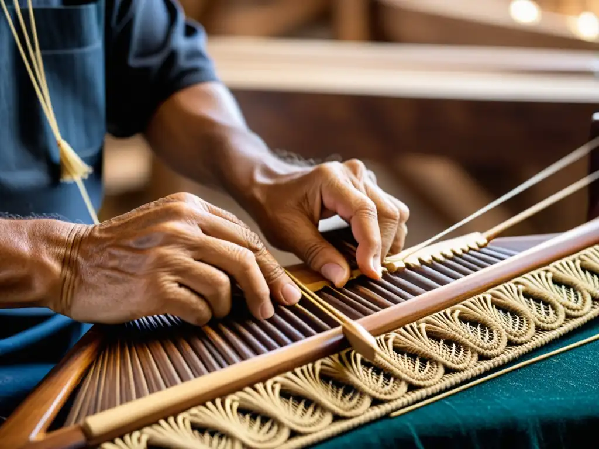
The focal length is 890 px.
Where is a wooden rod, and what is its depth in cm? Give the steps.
Position in the image: (346, 324)
Opposite edges: (285, 270), (375, 353)
Size in the image = √((375 - 285)² + (353 - 270)²) = 122 px
Actual size ≈ 10.0 cm
Distance from the camera = focal length × actual size / size in the image = 890 × 10.0 / 122 = 73.0 cm
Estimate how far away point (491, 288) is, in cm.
80.5
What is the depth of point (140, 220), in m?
0.779
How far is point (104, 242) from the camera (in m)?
0.777
